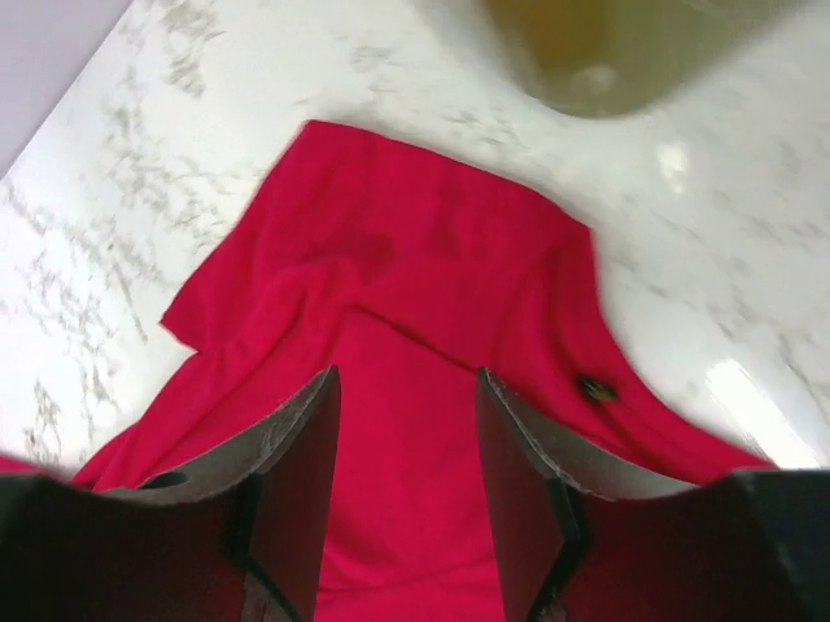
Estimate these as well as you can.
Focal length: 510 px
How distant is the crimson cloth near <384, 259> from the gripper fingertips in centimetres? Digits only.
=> 16.6
